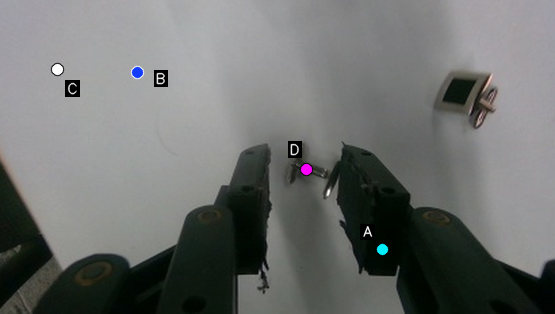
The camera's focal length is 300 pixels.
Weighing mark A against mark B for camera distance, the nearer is mark A.
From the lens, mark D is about 4.8 in away.
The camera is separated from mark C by 4.5 in.
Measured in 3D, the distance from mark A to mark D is 2.0 in.
